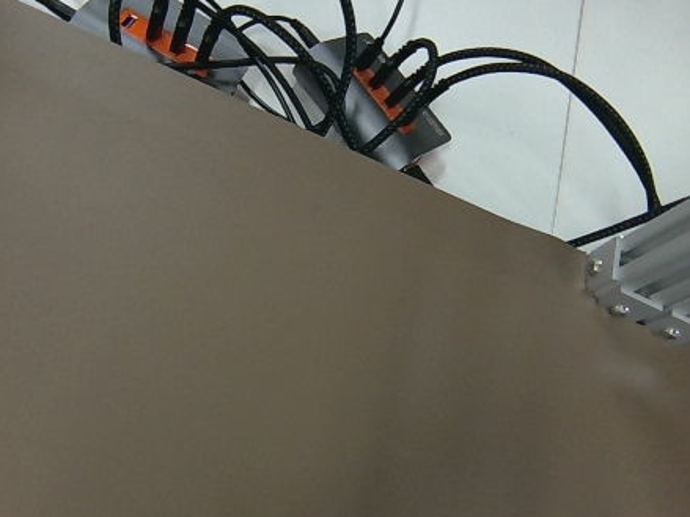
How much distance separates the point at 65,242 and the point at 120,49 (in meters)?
0.106

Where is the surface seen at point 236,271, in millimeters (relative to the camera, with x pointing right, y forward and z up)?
(-49, 330, -6)

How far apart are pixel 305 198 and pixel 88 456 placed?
15.5 centimetres

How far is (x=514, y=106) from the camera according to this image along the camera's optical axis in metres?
0.550

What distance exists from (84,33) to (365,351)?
0.664 ft

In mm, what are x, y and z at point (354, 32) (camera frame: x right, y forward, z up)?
(5, 365, 112)

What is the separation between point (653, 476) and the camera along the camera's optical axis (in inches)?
14.60

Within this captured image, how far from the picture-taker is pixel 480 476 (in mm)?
335

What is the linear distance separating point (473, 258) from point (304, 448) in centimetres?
13.7

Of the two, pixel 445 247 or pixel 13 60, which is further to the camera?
pixel 445 247

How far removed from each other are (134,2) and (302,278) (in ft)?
0.672

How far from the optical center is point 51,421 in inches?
10.86

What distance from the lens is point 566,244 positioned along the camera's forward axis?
0.406 meters

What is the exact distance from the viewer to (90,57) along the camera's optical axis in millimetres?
345

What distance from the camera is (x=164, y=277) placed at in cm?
31.6

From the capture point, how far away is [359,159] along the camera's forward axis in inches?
14.94

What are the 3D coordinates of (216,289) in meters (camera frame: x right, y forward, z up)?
(-0.057, 0.323, -0.014)

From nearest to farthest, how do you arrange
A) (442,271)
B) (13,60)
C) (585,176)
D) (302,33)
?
(13,60)
(442,271)
(302,33)
(585,176)

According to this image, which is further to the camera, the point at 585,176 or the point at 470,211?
the point at 585,176

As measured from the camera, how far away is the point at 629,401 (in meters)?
0.383

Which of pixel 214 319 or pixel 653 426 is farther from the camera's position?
pixel 653 426

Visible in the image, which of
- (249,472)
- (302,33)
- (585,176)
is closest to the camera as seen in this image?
(249,472)

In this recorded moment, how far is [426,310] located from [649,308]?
4.69 inches
